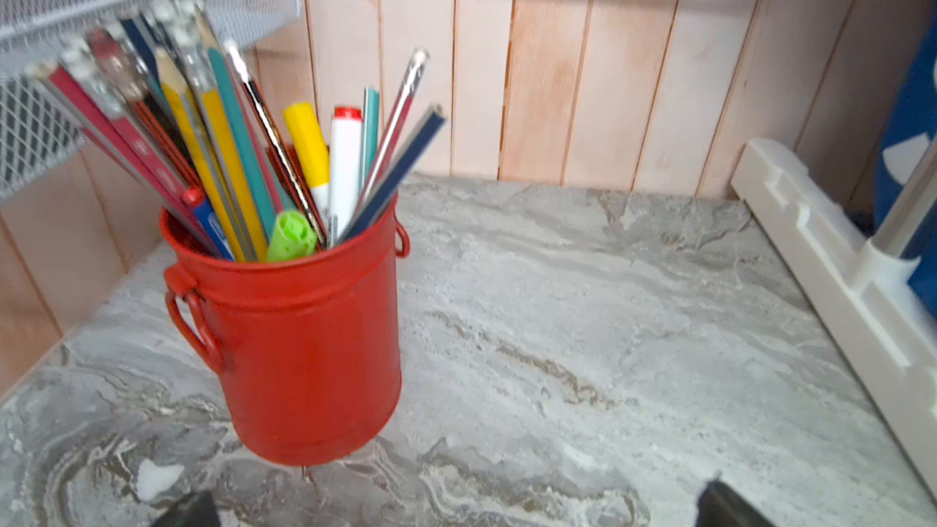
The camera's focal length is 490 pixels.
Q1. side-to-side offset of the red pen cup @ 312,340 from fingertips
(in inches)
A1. left 2.2in

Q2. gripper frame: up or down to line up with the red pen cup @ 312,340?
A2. down

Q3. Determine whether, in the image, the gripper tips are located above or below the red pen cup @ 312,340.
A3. below

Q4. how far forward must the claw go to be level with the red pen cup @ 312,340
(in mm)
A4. approx. 92mm

